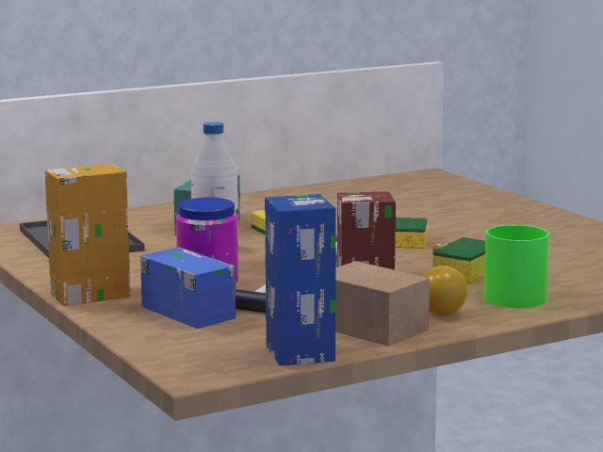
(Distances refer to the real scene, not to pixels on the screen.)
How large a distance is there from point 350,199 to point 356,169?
68.5cm

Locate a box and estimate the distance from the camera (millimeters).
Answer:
(301, 279), 1755 millimeters

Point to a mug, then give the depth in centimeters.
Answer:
[516, 266], 198.2 centimeters

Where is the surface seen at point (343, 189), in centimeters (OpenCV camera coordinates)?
(7.7, -6.7, 268.8)

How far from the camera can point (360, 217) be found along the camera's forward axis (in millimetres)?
2080

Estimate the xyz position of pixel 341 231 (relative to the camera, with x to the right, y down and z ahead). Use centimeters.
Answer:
(5.7, 0.7, 209.0)

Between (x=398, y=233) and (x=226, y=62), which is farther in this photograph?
(x=226, y=62)

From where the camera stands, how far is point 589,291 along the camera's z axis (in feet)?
6.797

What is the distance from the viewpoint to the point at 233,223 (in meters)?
2.067

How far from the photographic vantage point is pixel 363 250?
2.092 m

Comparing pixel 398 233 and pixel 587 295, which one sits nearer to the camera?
pixel 587 295

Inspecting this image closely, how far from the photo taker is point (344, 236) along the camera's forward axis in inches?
82.07

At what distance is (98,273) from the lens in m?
2.021

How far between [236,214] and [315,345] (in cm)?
42.8

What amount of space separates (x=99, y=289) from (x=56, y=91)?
3546 mm

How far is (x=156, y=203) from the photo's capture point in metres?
2.583

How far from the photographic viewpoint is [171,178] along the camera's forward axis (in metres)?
2.585

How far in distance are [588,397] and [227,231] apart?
7.884 feet

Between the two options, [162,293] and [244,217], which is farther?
[244,217]
